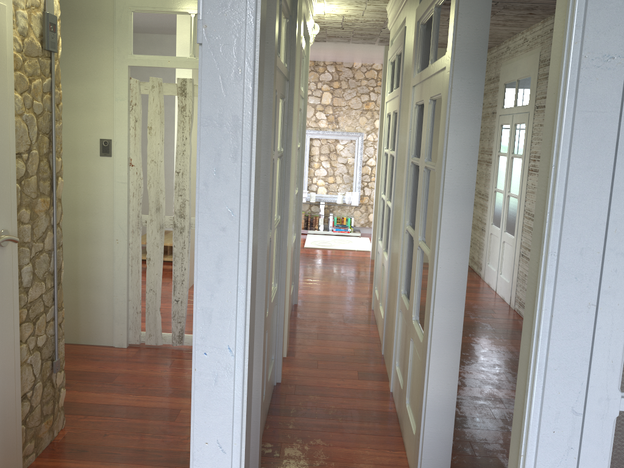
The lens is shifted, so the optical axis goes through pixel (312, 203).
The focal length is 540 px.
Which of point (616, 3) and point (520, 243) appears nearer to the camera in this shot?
point (616, 3)

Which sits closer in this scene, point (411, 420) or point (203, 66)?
point (203, 66)

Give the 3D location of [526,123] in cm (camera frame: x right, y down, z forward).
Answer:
(225, -84, 567)

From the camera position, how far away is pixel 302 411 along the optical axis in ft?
11.2

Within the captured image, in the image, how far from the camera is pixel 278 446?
304 centimetres

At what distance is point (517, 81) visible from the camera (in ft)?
19.8

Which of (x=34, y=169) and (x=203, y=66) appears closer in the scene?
(x=203, y=66)

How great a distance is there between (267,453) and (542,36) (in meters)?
4.63

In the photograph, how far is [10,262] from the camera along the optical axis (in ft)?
8.00

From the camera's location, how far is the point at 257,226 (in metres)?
1.34

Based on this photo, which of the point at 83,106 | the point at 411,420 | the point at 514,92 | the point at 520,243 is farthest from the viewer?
the point at 514,92

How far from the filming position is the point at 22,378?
8.68 ft

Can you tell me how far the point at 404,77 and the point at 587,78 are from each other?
2.92m

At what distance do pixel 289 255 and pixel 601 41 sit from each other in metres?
3.18

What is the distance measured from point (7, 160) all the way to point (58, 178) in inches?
20.5

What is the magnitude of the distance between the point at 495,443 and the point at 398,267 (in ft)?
3.93

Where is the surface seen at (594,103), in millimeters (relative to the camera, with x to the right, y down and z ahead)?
(608, -216, 1161)

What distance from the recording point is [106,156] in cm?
409

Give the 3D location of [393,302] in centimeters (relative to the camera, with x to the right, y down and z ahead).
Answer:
(59, 71, 389)

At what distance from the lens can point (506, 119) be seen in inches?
249

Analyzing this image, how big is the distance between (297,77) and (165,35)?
4.22m

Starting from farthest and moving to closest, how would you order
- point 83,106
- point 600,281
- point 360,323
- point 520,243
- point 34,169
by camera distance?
point 520,243, point 360,323, point 83,106, point 34,169, point 600,281

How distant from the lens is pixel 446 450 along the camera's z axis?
2.55m
